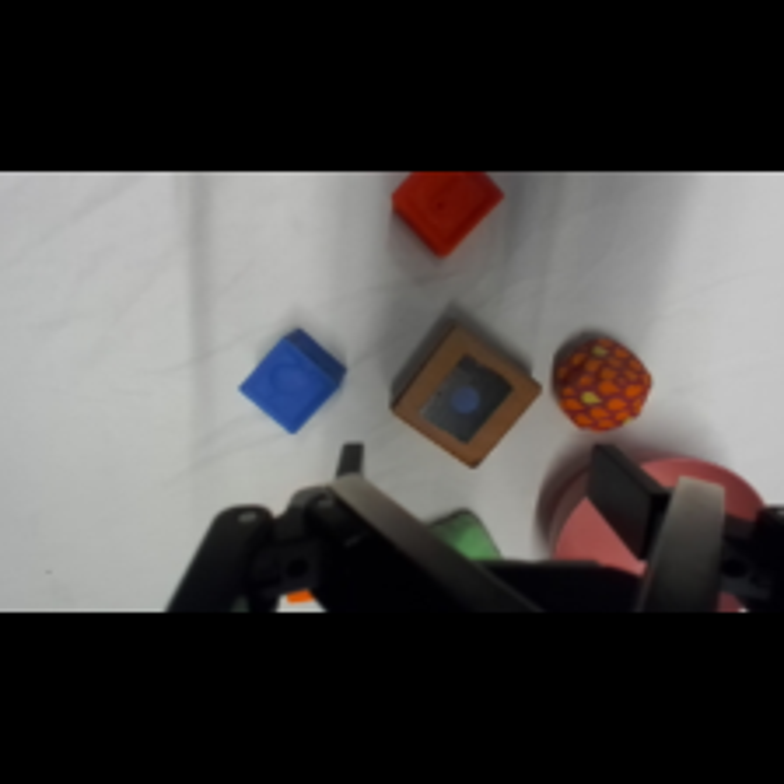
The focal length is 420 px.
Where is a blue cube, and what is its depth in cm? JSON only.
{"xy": [299, 376], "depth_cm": 32.4}
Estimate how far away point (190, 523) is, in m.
0.413
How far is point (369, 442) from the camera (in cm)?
38.9
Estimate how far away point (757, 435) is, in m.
0.380
